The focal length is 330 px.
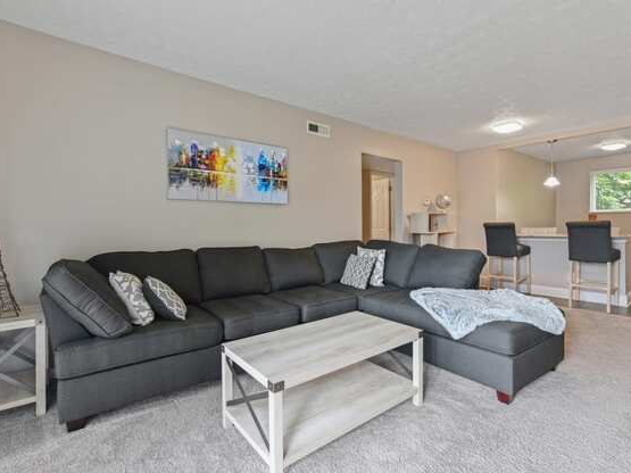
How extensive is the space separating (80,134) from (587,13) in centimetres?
359

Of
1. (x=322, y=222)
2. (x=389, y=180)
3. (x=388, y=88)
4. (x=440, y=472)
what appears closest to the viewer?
(x=440, y=472)

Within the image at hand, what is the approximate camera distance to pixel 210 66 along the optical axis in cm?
281

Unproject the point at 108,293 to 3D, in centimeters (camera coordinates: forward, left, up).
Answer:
(185, 119, -33)

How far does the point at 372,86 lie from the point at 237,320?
254 centimetres

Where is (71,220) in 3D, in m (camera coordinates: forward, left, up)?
(2.40, 1.84, 0.12)

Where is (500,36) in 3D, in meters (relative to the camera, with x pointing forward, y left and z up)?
(2.50, -1.33, 1.44)

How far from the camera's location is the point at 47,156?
2302 millimetres

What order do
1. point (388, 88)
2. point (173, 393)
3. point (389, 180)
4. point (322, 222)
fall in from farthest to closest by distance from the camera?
point (389, 180), point (322, 222), point (388, 88), point (173, 393)

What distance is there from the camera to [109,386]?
1755 mm

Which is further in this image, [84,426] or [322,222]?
[322,222]

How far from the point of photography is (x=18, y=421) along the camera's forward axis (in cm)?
176

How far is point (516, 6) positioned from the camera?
7.09 ft

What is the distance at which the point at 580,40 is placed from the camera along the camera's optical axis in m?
2.57

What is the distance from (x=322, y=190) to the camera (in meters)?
4.12

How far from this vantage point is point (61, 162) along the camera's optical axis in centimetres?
236

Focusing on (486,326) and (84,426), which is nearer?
(84,426)

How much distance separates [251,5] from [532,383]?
10.0 ft

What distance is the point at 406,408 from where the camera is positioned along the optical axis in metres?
1.98

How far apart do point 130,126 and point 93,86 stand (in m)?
0.36

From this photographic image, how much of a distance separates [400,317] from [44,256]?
271cm

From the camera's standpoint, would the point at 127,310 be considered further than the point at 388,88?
No

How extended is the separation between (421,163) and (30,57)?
195 inches
